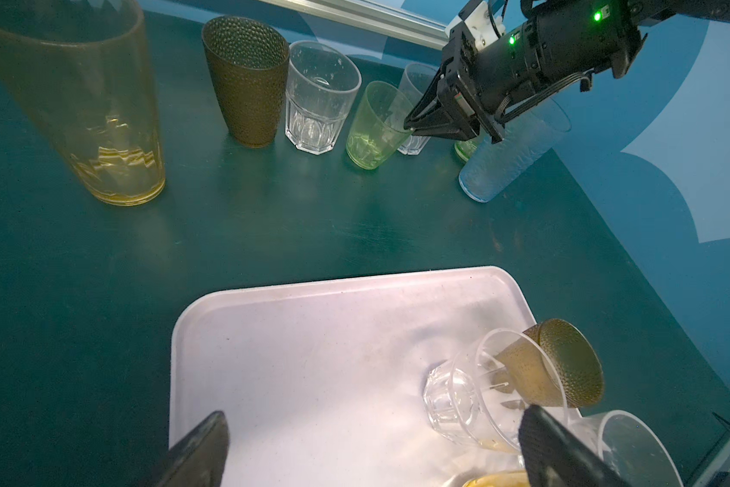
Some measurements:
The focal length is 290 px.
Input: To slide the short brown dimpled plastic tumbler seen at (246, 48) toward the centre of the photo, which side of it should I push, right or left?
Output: left
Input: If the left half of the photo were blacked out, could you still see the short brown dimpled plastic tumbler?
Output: no
